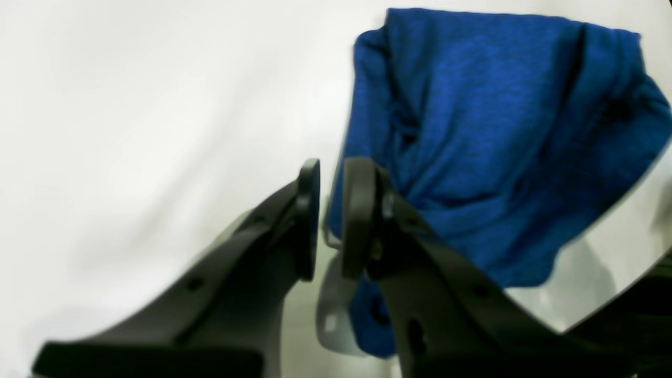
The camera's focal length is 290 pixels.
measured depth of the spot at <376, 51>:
18.2 centimetres
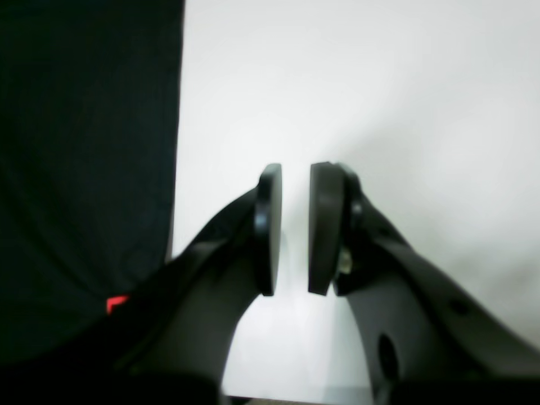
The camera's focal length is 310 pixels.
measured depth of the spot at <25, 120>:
25.4 centimetres
